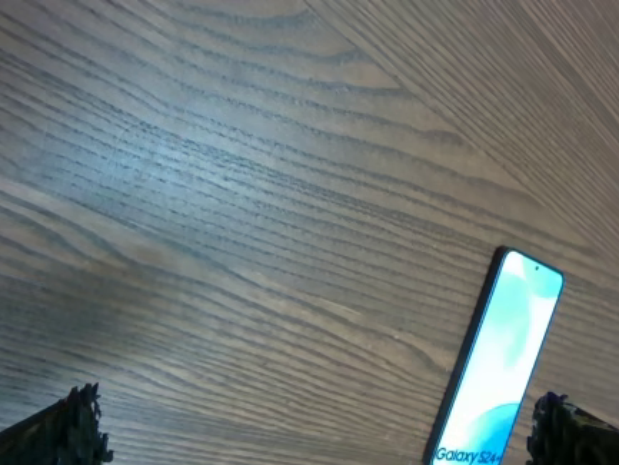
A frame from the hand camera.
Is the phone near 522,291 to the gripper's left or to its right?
right
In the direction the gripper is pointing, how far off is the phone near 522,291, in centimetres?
approximately 20.3 cm
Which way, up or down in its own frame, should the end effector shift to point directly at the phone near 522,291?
down
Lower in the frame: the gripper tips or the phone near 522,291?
the gripper tips
